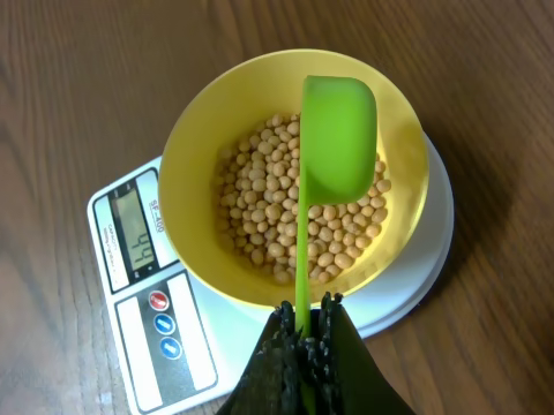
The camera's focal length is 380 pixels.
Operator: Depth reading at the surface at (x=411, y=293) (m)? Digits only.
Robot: 0.179
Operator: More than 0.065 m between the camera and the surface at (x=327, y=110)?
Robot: yes
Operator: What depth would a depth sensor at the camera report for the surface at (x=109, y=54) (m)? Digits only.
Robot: 0.316
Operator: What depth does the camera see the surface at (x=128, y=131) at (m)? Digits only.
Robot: 0.291
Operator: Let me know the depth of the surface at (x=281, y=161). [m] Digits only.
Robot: 0.195
